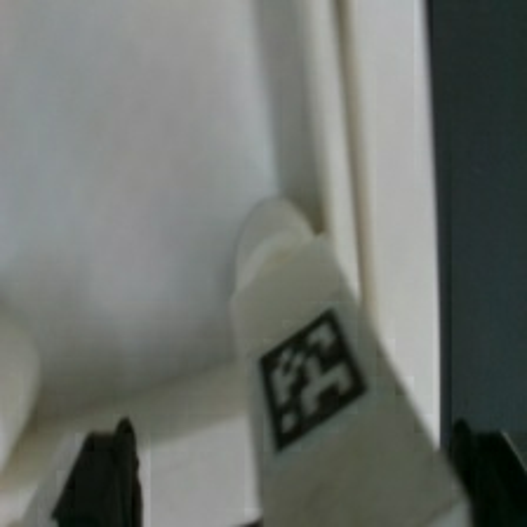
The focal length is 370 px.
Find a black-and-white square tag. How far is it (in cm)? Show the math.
Position in the image: (311, 375)
Edges: (281, 346), (331, 417)
Apparent size = sqrt((331 - 281)**2 + (417 - 346)**2) = 87 px
Actual size ~ 1.8 cm
Depth = focal length * actual size / apparent size = 370 * 1.8 / 87 = 7.7 cm
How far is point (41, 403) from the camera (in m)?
0.150
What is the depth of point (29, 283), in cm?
14.1
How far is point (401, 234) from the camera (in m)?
0.120
